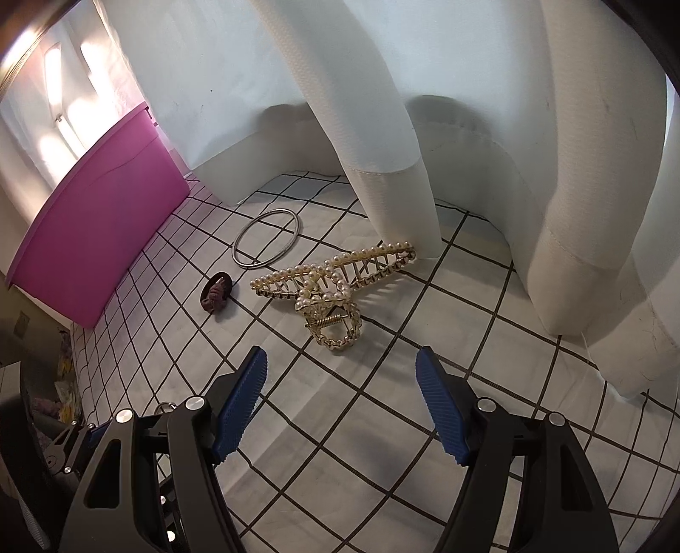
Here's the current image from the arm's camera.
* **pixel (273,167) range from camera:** 29.2 centimetres
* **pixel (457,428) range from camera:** 6.8 centimetres
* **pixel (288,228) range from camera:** 23.3 centimetres
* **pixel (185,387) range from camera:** 17.2 centimetres
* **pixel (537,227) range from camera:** 9.9 centimetres
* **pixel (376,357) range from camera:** 14.7 centimetres
